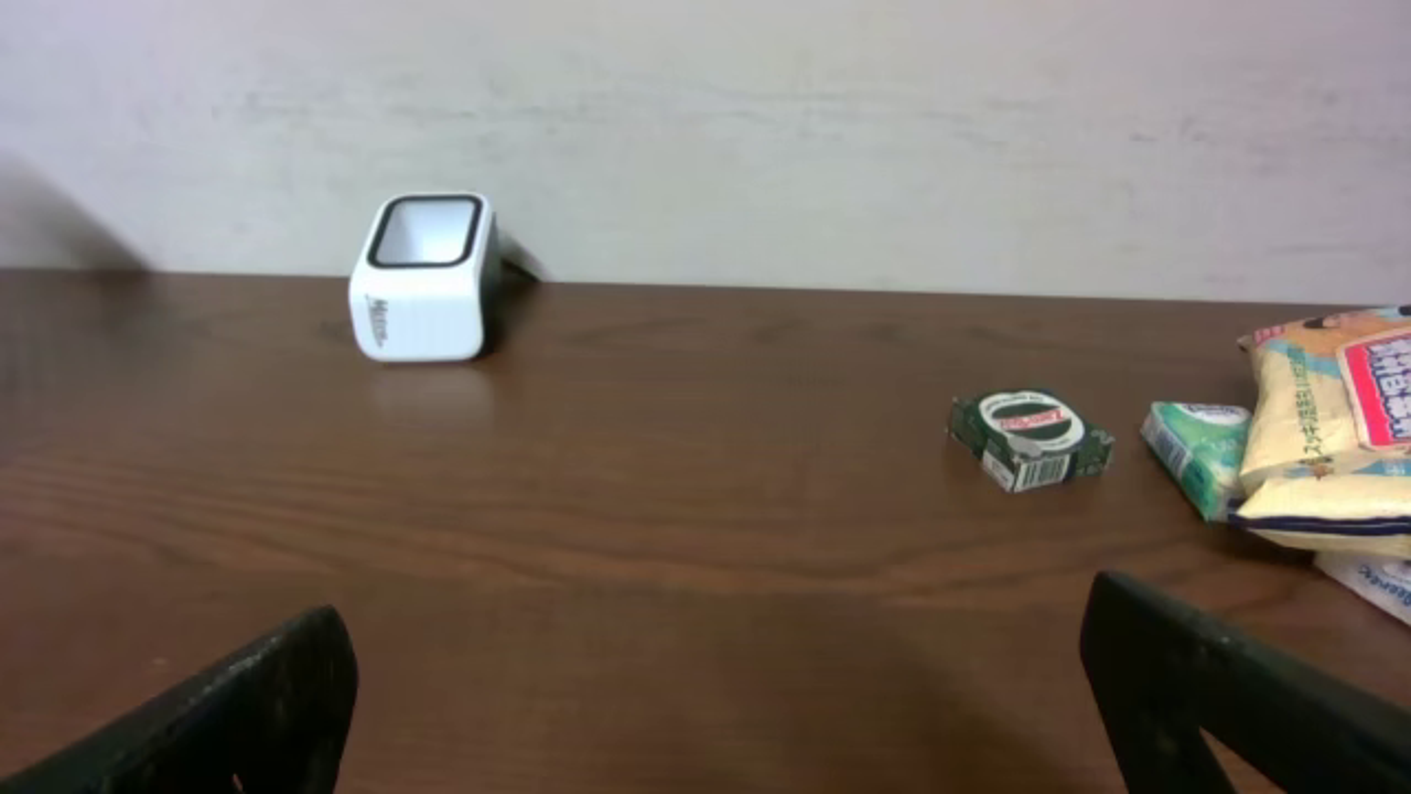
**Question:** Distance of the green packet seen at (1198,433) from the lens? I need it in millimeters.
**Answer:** 378 millimeters.

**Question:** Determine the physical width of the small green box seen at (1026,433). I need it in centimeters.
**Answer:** 7.0 centimeters.

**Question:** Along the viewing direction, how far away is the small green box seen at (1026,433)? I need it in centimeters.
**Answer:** 38.4 centimeters.

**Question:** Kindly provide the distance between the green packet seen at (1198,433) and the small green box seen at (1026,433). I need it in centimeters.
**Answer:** 9.0 centimeters.

